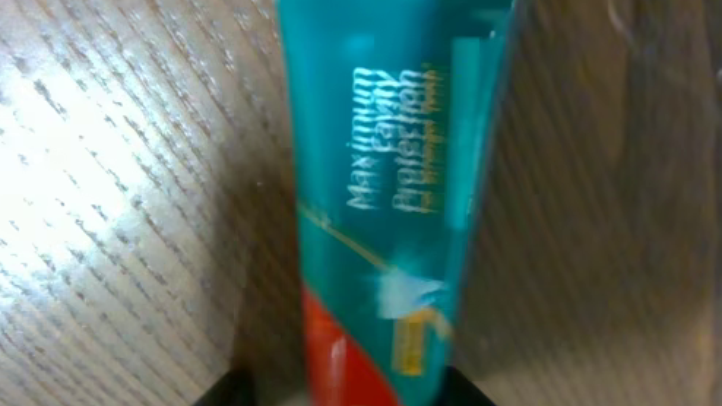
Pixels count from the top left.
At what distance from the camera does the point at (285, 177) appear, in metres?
0.081 metres
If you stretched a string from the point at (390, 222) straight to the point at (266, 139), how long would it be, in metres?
0.027 metres
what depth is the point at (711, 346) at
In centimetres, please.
11.2 centimetres
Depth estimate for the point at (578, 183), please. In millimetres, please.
91 millimetres
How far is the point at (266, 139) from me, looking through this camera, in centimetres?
7.8 centimetres
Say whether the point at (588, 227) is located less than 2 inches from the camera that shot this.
no
